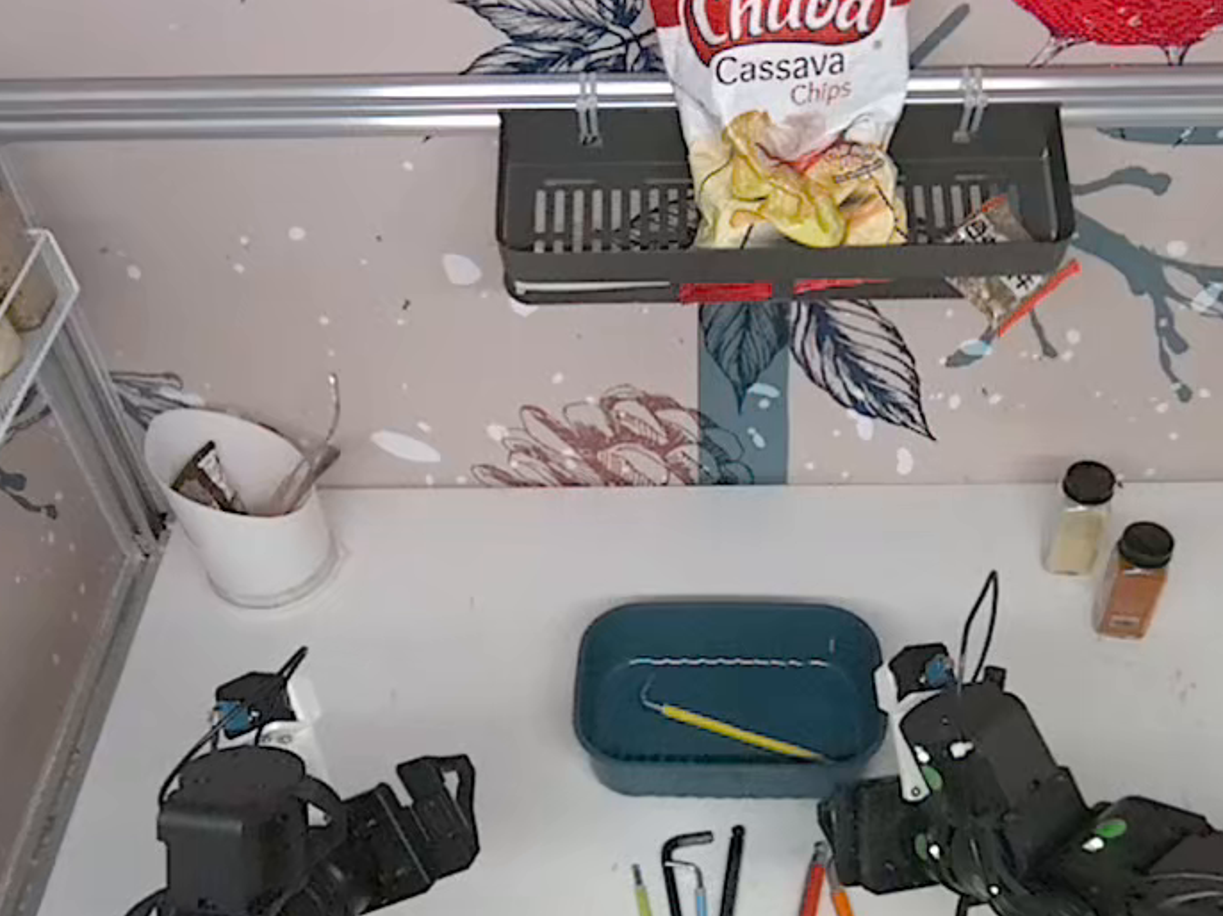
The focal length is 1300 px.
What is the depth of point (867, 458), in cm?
125.1
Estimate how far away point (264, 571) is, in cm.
114.3
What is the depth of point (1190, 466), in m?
1.254
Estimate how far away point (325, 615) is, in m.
1.175
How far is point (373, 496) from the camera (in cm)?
125.1
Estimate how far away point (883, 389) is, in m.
1.211
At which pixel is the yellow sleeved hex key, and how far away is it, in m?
(642, 681), 1.092 m
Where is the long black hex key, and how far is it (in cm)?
(737, 838), 100.5 cm
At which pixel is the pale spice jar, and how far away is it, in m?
(1077, 544), 1.159 m
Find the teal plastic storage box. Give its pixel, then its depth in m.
(776, 699), 1.091 m
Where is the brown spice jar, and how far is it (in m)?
(1129, 608), 1.101 m
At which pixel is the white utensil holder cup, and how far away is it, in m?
(261, 535), 1.122 m
